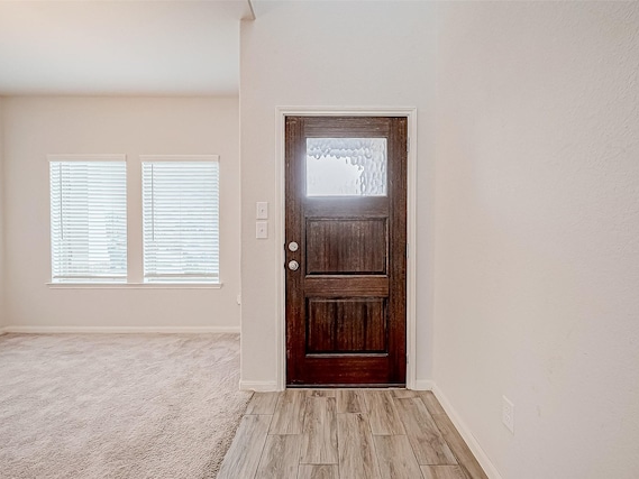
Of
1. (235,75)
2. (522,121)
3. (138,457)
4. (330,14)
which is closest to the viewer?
(522,121)

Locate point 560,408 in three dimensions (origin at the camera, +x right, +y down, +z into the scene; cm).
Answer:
(80, 56, 126)

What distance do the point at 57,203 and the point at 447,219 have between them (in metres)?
4.29

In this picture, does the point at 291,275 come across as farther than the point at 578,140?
Yes

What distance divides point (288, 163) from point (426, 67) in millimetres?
1209

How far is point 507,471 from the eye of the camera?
163 centimetres

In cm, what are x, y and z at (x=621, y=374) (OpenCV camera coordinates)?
(80, 36, 100)

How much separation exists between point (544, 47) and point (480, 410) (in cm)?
166

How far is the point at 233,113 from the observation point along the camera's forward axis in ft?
14.2

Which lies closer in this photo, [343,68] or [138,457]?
[138,457]

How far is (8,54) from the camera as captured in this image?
11.1 feet

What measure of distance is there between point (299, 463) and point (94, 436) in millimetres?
1203

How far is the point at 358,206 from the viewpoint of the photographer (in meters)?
2.78

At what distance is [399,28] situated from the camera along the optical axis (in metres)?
2.74

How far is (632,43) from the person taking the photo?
97 cm

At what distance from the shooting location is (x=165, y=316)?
441 centimetres

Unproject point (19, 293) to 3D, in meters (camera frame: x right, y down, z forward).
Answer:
(-3.42, 0.62, 4.47)

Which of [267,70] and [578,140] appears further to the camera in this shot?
[267,70]

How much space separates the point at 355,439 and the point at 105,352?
275 cm

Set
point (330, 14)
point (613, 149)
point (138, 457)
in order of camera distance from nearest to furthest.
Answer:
point (613, 149)
point (138, 457)
point (330, 14)

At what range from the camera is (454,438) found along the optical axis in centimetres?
212

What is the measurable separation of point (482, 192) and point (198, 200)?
3.30 meters

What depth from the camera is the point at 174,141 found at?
14.2 feet
